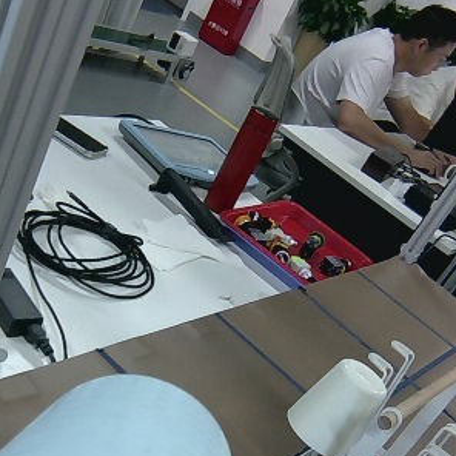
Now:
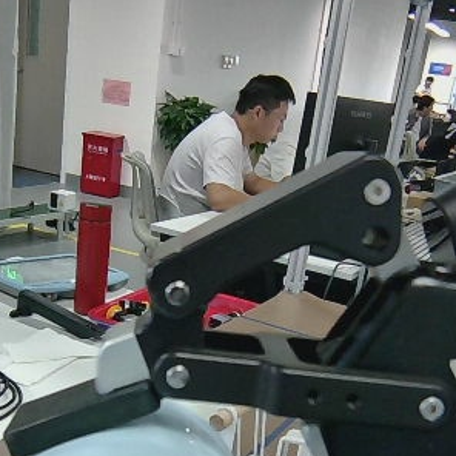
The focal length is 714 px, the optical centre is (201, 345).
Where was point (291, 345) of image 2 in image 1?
moved
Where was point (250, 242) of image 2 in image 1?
moved
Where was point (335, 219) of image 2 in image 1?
moved
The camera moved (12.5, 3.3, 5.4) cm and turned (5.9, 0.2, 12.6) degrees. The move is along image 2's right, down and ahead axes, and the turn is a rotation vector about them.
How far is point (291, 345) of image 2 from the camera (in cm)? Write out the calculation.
Same point in image 1: it moved, so can't triangulate
Depth by eye ≈ 17.8 cm
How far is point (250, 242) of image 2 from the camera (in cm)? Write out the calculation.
Same point in image 1: it moved, so can't triangulate
Depth by eye ≈ 15.4 cm
